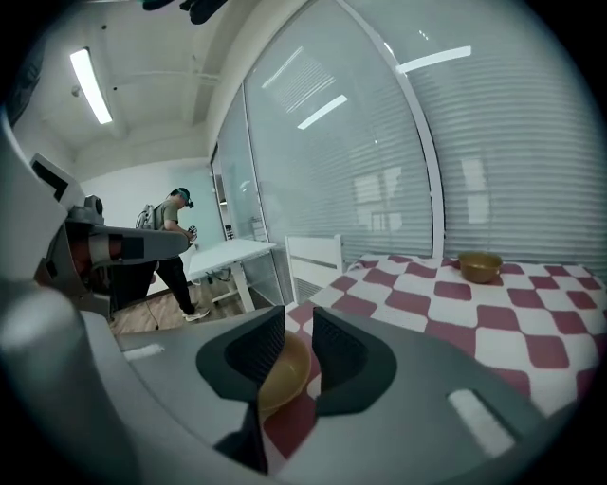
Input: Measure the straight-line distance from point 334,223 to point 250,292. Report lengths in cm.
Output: 156.0
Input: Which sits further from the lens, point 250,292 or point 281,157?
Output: point 250,292
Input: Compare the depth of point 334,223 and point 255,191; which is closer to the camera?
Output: point 334,223
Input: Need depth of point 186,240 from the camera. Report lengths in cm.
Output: 14.5
